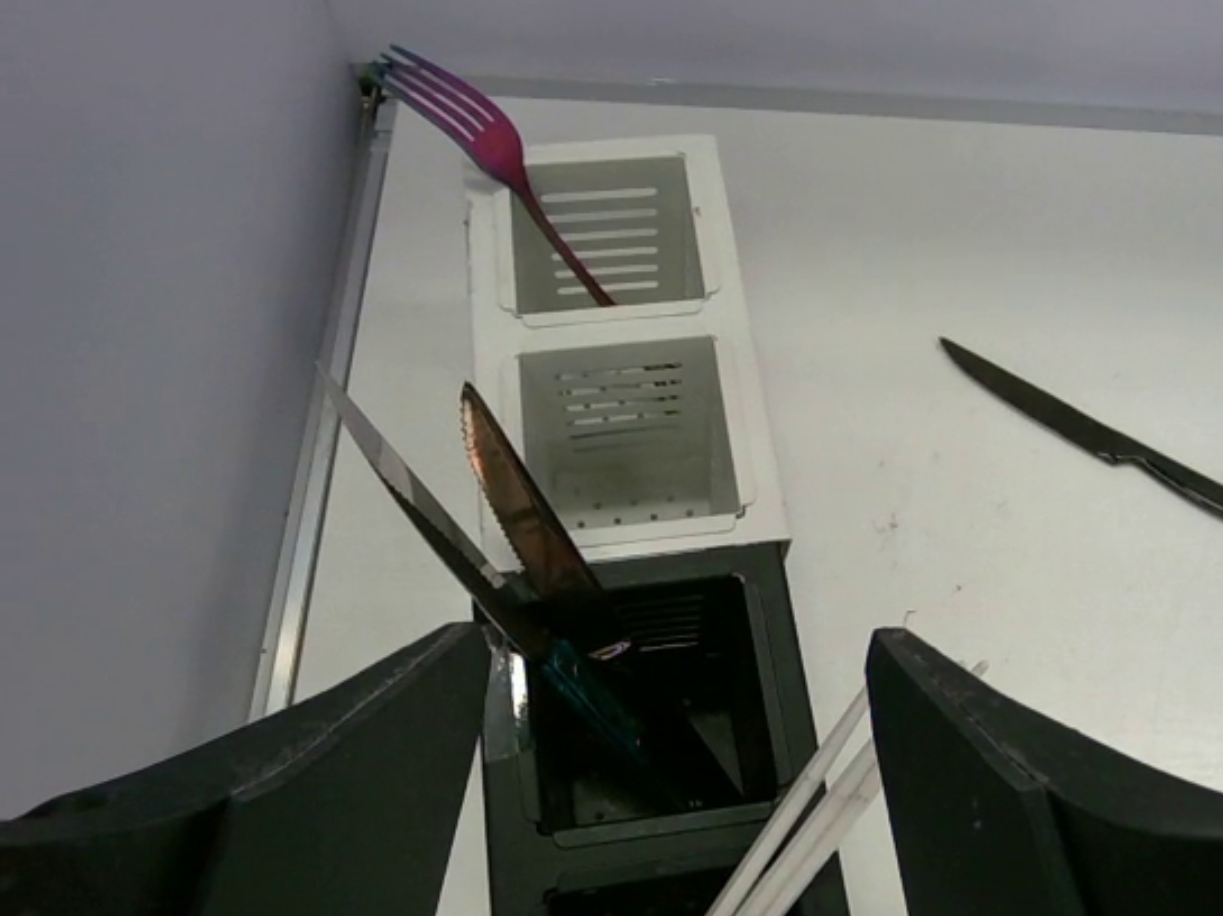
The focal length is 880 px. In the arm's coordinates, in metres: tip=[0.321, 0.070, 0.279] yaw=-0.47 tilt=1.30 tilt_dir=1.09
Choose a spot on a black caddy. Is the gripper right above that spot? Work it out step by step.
Black caddy: at (793, 706)
Spot straight below the gripper: (661, 813)
Error right in the image ≈ 0.041 m
Error up in the image ≈ 0.022 m
Image right, in the arm's axes = (cos(yaw), sin(yaw)) = (cos(-0.47), sin(-0.47)) = (0.892, -0.453)
Image up, in the arm's axes = (-sin(yaw), cos(yaw)) = (0.453, 0.892)
Move = error right × image right + error up × image up = 0.041 × (0.892, -0.453) + 0.022 × (0.453, 0.892) = (0.047, 0.001) m
New position = tip + move = (0.321, 0.070) + (0.047, 0.001) = (0.368, 0.071) m
Distance to move = √(0.047² + 0.001²) = 0.047 m
Lined up (within 0.02 m)? 0.047 ≥ 0.02, so no
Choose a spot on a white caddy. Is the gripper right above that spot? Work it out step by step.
White caddy: at (752, 405)
Spot straight below the gripper: (661, 813)
Error right in the image ≈ 0.029 m
Error up in the image ≈ 0.133 m
Image right, in the arm's axes = (cos(yaw), sin(yaw)) = (cos(-0.47), sin(-0.47)) = (0.892, -0.453)
Image up, in the arm's axes = (-sin(yaw), cos(yaw)) = (0.453, 0.892)
Move = error right × image right + error up × image up = 0.029 × (0.892, -0.453) + 0.133 × (0.453, 0.892) = (0.086, 0.105) m
New position = tip + move = (0.321, 0.070) + (0.086, 0.105) = (0.407, 0.175) m
Distance to move = √(0.086² + 0.105²) = 0.136 m
Lined up (within 0.02 m)? 0.136 ≥ 0.02, so no
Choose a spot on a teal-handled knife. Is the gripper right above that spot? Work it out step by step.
Teal-handled knife: at (580, 692)
Spot straight below the gripper: (661, 813)
Error right in the image ≈ -0.029 m
Error up in the image ≈ 0.029 m
Image right, in the arm's axes = (cos(yaw), sin(yaw)) = (cos(-0.47), sin(-0.47)) = (0.892, -0.453)
Image up, in the arm's axes = (-sin(yaw), cos(yaw)) = (0.453, 0.892)
Move = error right × image right + error up × image up = -0.029 × (0.892, -0.453) + 0.029 × (0.453, 0.892) = (-0.013, 0.039) m
New position = tip + move = (0.321, 0.070) + (-0.013, 0.039) = (0.308, 0.109) m
Distance to move = √((-0.013)² + 0.039²) = 0.041 m
Lined up (within 0.02 m)? 0.041 ≥ 0.02, so no
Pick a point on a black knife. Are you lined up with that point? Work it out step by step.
Black knife: at (1120, 441)
Spot straight below the gripper: (661, 813)
Error right in the image ≈ 0.243 m
Error up in the image ≈ 0.200 m
Image right, in the arm's axes = (cos(yaw), sin(yaw)) = (cos(-0.47), sin(-0.47)) = (0.892, -0.453)
Image up, in the arm's axes = (-sin(yaw), cos(yaw)) = (0.453, 0.892)
Move = error right × image right + error up × image up = 0.243 × (0.892, -0.453) + 0.200 × (0.453, 0.892) = (0.307, 0.068) m
New position = tip + move = (0.321, 0.070) + (0.307, 0.068) = (0.628, 0.138) m
Distance to move = √(0.307² + 0.068²) = 0.314 m
Lined up (within 0.02 m)? 0.314 ≥ 0.02, so no
